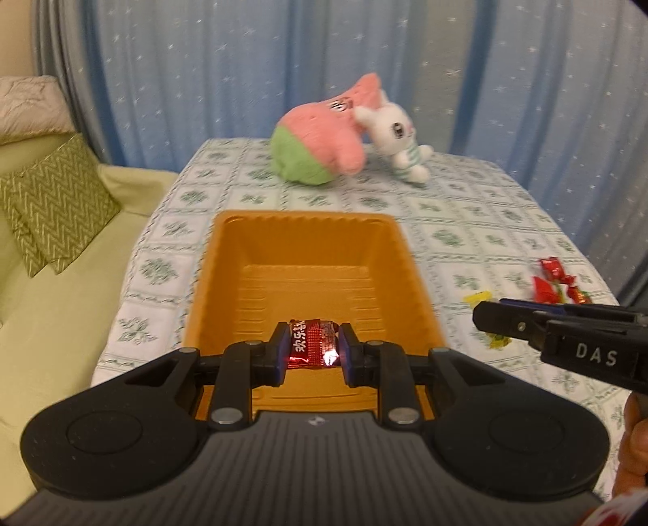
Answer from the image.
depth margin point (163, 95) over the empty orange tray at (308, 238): 48 centimetres
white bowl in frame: false
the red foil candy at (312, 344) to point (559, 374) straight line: 35 centimetres
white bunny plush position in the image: (397, 137)
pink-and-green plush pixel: (320, 133)
